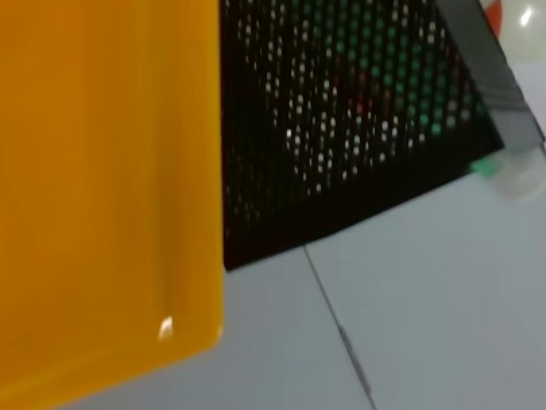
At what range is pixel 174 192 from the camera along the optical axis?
0.402 ft

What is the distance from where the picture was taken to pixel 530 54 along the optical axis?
44.0 cm

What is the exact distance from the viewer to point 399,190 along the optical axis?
0.177 metres

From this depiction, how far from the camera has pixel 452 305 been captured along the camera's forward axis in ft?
2.115

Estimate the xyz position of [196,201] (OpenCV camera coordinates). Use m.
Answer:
(-0.012, -0.001, 0.123)

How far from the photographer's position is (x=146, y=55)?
0.388ft

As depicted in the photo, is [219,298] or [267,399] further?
[267,399]

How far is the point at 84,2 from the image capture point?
12.3cm

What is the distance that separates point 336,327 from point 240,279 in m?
0.084

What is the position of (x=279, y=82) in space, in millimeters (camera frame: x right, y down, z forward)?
(2, -28, 190)

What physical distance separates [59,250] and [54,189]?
10 millimetres

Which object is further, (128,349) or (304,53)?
(304,53)

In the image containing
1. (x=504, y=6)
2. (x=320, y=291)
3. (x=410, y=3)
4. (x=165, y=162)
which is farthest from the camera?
(x=320, y=291)

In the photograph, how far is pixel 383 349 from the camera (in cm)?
56.9

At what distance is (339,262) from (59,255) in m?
0.441

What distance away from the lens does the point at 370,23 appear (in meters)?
0.180

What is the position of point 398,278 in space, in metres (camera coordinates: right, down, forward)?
(0.093, 0.055, 0.610)

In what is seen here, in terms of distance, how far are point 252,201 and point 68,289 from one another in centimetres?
6.5

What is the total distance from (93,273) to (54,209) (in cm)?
1.3

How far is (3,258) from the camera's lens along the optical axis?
5.86 inches

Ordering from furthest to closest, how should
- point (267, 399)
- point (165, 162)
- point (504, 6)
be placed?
point (267, 399) > point (504, 6) > point (165, 162)
